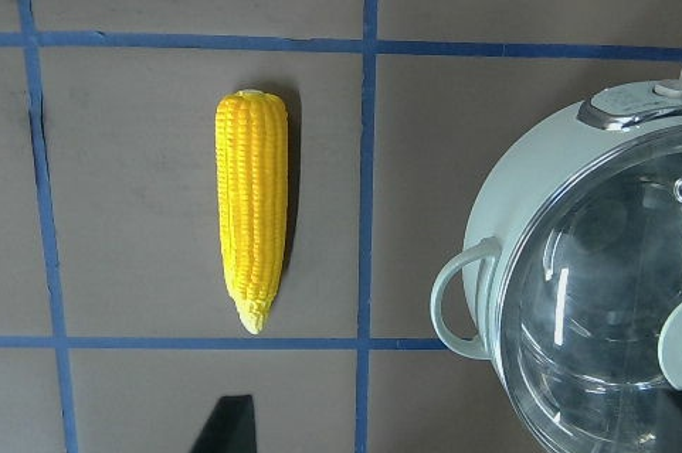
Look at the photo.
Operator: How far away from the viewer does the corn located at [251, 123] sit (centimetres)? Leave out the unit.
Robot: 43.6
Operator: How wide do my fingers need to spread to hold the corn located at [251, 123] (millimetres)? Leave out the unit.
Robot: 46
